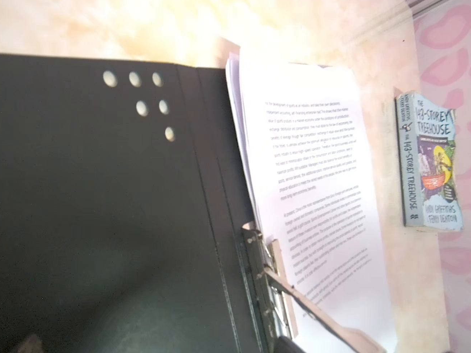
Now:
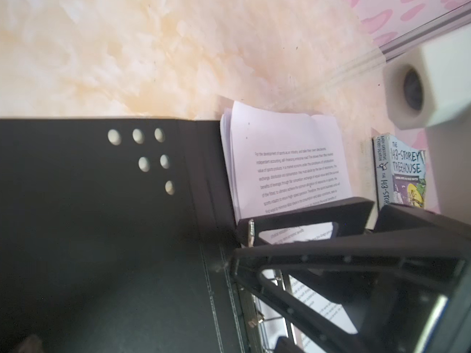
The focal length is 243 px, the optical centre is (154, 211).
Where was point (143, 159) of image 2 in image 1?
[141, 103]
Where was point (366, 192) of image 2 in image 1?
[387, 155]
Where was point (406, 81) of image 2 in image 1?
moved
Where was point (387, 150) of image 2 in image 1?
[411, 110]
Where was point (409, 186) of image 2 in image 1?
[436, 148]
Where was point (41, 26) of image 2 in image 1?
out of view
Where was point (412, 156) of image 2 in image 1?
[440, 116]
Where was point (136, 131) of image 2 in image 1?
[133, 74]
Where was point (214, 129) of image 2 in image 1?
[217, 76]
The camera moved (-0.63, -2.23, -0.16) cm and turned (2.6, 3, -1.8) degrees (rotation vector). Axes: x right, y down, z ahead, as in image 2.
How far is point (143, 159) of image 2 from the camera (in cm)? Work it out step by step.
In image 1: (141, 103)
Lens distortion: small, but non-square pixels can throw off triangulation
Estimated depth ≈ 13.7 cm
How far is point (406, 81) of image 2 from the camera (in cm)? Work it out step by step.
In image 1: it moved, so can't triangulate
Estimated depth ≈ 11.4 cm
